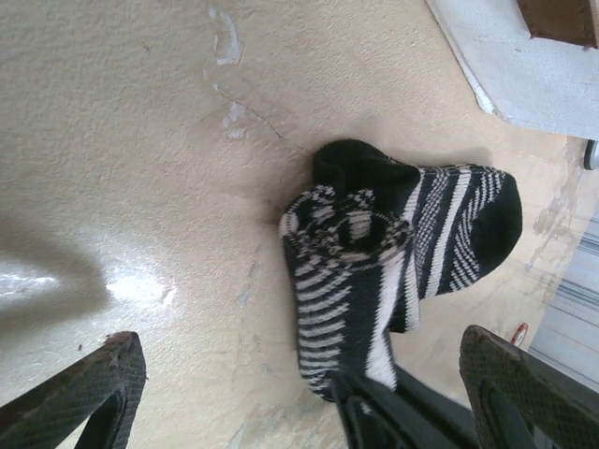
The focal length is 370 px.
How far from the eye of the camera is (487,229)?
0.223 meters

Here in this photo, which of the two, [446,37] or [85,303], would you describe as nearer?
[85,303]

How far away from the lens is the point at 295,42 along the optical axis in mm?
115

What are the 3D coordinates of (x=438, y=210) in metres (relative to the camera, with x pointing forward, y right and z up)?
(0.181, 0.071, 0.006)

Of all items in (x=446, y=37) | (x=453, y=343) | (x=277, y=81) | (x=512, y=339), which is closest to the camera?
(x=277, y=81)

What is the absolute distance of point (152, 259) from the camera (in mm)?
111

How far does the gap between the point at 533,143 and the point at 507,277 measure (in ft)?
0.435

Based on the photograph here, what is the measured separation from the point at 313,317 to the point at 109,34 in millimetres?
101

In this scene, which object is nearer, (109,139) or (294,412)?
(109,139)

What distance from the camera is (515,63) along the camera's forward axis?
0.140 meters

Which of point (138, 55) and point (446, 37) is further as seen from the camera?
point (446, 37)

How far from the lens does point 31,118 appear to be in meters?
0.081

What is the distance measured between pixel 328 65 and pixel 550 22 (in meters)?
0.068

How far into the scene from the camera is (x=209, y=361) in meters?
0.140

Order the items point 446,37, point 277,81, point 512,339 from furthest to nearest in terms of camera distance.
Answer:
point 512,339 → point 446,37 → point 277,81

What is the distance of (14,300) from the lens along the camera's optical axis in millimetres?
91

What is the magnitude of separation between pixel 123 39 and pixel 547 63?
13.9cm

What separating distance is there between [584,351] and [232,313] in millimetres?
589

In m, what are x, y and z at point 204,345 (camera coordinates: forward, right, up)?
(0.136, -0.034, -0.046)

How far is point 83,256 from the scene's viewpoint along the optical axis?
3.85 inches

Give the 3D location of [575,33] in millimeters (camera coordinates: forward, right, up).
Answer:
(105, 81, 55)

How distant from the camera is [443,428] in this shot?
0.142m

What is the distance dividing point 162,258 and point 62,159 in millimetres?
40
